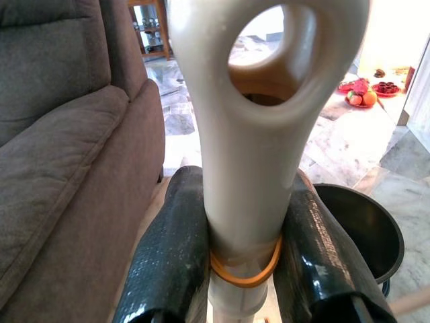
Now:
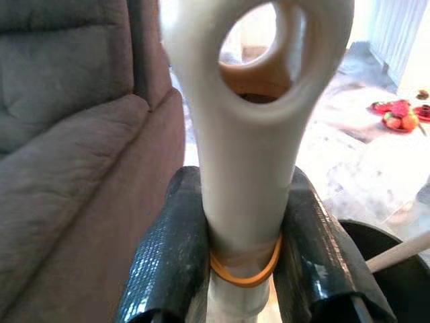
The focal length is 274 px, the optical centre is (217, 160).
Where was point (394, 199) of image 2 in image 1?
[361, 167]
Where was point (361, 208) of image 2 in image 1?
[333, 178]
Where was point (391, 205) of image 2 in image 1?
[358, 173]
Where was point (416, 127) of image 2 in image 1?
[376, 102]
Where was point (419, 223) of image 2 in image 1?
[383, 185]
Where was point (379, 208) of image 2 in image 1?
[348, 176]
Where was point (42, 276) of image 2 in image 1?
[50, 251]
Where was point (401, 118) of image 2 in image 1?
[362, 95]
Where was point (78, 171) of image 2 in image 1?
[71, 156]
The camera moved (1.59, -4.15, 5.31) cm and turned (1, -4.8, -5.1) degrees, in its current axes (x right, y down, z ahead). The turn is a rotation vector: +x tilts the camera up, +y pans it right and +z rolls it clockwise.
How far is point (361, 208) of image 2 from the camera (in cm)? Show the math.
Match in image 1: (333, 178)
Lens distortion: small
Without the rotation = (333, 178) rotated by (-1, 4.8, 5.1) degrees = (359, 195)
Parallax in y = 195 − 208 = -13 px
Pixels from centre = 195 − 160 = 35 px
Depth = (focal length × move down − pixels from centre × move ahead) / parallax = (274 × (-4.15) − 35 × 5.31) / (-13) = (-1137.1 − 185.85) / (-13) = -1322.95 / (-13) = 101.8 cm
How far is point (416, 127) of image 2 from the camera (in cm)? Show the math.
Match in image 1: (376, 102)
Lens distortion: small
Without the rotation = (376, 102) rotated by (-1, 4.8, 5.1) degrees = (412, 120)
Parallax in y = 120 − 127 = -7 px, too small to triangulate
Depth ≈ 137.7 cm
